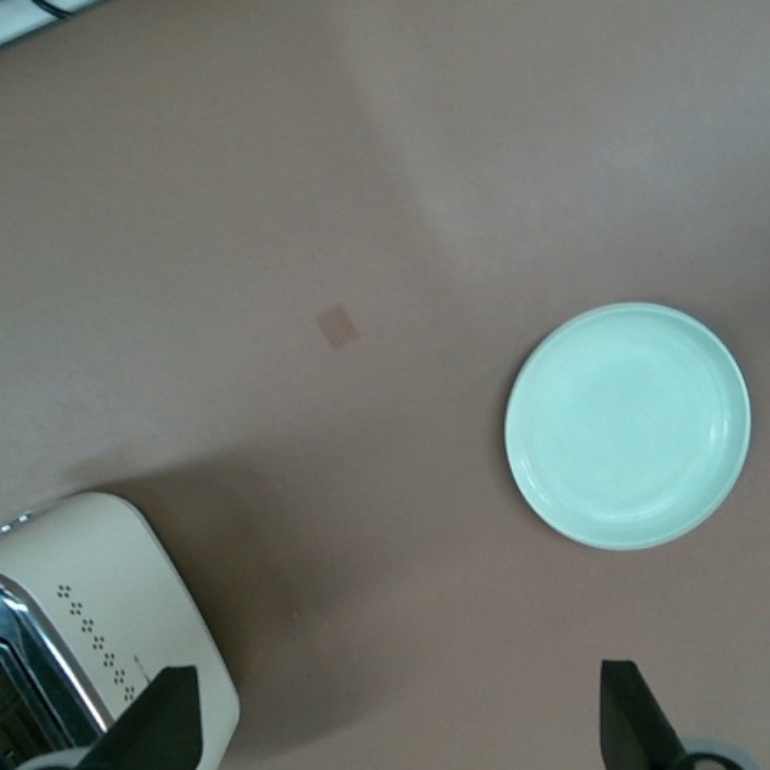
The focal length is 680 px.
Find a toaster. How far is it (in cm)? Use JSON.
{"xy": [20, 641], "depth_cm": 39.0}
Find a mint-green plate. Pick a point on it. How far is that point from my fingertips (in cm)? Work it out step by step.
Where the fingertips would meet: pixel (404, 678), depth ≈ 16.4 cm
Mint-green plate: pixel (629, 414), depth ≈ 55.5 cm
Ahead = object depth - fingertip depth = 55.5 - 16.4 = 39.1 cm
Right of the fingertips ≈ 16.0 cm
Down from the fingertips ≈ -6.9 cm
Distance = sqrt(ahead^2 + right^2 + down^2) = sqrt(39.1^2 + 16.0^2 + (-6.9)^2) = 42.8 cm
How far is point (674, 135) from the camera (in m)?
0.523
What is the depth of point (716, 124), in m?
0.523
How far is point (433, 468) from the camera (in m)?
0.566
